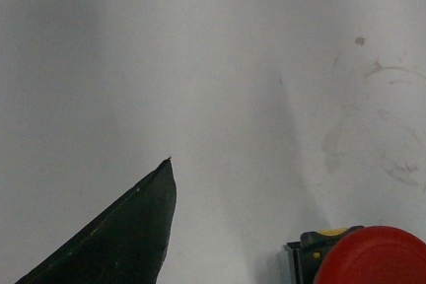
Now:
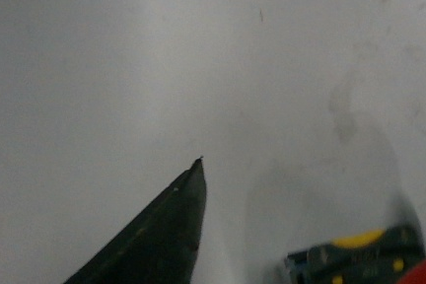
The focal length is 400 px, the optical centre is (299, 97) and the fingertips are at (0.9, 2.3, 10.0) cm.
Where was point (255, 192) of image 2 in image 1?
[266, 203]
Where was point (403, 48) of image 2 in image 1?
[376, 111]
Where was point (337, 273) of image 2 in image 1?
[317, 250]
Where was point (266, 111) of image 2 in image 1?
[277, 147]
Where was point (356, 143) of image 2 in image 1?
[339, 174]
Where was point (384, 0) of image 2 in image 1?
[366, 76]
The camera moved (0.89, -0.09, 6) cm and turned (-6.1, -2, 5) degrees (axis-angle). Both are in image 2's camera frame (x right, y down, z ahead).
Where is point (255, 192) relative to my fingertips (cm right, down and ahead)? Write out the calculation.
In image 1: (266, 203)
Lens distortion: small
Corrected for the turn = (266, 203) rotated by (6.1, 2, -5) degrees = (288, 160)
Disparity in x = 288 - 255 = 33 px
Pixels from centre = 288 - 299 = -11 px
Depth = (focal length * move right - pixels from centre * move ahead) / disparity = (400 * 0.89 - (-11) * 6) / 33 = (356 - (-66)) / 33 = 422 / 33 = 12.8 cm
Right of the camera = (x - centre x) * depth / focal length = (255 - 299) * 12.8 / 400 = -1.4 cm
Down from the camera = (y - centre y) * depth / focal length = (192 - 97) * 12.8 / 400 = 3.0 cm
From the fingertips = (right, down, depth) - fingertips = (-1.4, 3.0, 12.8) - (0.9, 2.3, 10.0) = (-2.3, 0.7, 2.8) cm
Between the fingers? no
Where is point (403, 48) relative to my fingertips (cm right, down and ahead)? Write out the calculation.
In image 1: (376, 111)
Lens distortion: small
Corrected for the turn = (376, 111) rotated by (6.1, 2, -5) degrees = (390, 61)
Disparity in x = 390 - 403 = -13 px
Pixels from centre = 390 - 299 = 91 px
Depth = (focal length * move right - pixels from centre * move ahead) / disparity = (400 * 0.89 - 91 * 6) / (-13) = (356 - 546) / (-13) = -190 / (-13) = 14.6 cm
Right of the camera = (x - centre x) * depth / focal length = (403 - 299) * 14.6 / 400 = 3.8 cm
Down from the camera = (y - centre y) * depth / focal length = (48 - 97) * 14.6 / 400 = -1.8 cm
From the fingertips = (right, down, depth) - fingertips = (3.8, -1.8, 14.6) - (0.9, 2.3, 10.0) = (2.9, -4.1, 4.6) cm
Between the fingers? no
